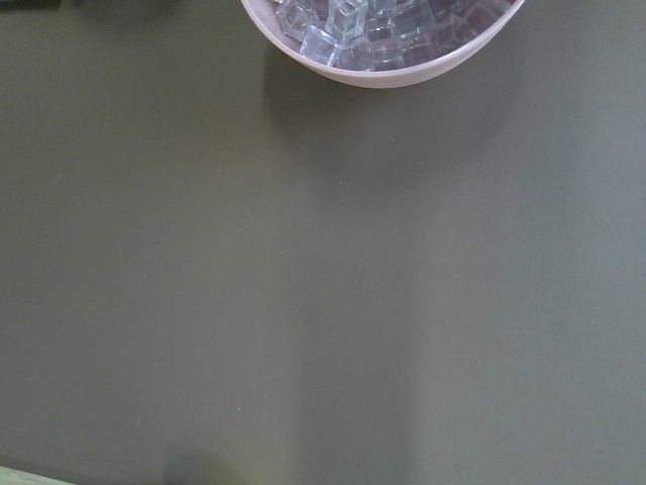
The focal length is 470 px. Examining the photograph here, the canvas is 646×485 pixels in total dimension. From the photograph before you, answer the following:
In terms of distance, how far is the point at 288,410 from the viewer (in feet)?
1.222

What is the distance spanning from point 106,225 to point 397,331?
0.886ft

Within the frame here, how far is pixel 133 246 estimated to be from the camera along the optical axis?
0.409 meters

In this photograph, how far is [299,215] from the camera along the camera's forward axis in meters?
0.378

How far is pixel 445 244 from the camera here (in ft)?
1.154

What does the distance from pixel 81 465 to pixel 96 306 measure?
140mm

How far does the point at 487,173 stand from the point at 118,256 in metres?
0.316

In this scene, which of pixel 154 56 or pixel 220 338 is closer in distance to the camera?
pixel 220 338

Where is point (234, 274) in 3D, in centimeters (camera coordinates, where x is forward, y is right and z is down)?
(38.8, -7.4, 2.8)

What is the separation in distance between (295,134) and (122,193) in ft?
0.540

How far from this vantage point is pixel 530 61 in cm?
34.4

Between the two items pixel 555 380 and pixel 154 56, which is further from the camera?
pixel 154 56

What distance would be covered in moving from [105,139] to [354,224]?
0.789ft

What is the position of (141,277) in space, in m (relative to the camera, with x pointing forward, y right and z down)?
(0.406, -0.159, 0.032)

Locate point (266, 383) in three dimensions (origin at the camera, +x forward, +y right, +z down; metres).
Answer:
(0.377, -0.046, 0.115)

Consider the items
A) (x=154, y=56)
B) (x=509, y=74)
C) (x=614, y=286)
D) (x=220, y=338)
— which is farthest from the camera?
(x=154, y=56)

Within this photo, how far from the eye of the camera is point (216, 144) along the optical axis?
39.6cm

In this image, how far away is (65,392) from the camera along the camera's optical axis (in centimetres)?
41.8

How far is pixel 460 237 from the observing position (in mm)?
349

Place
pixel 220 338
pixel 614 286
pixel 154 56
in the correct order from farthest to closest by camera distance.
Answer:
1. pixel 154 56
2. pixel 220 338
3. pixel 614 286

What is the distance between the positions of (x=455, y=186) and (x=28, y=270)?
388 millimetres

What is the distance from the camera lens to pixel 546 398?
33.2 centimetres
